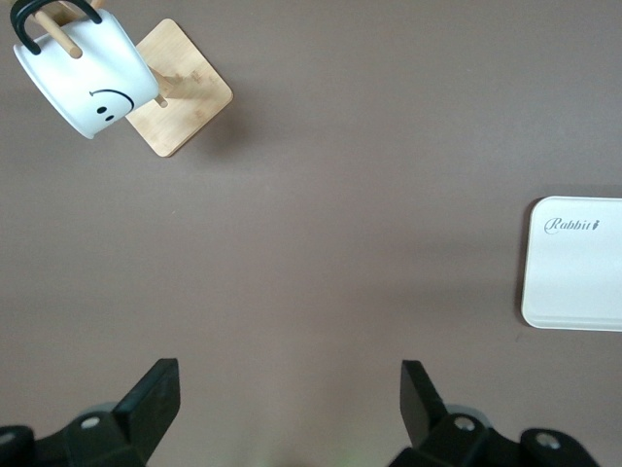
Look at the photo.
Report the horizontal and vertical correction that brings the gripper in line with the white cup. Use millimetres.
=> left: 187mm and up: 179mm
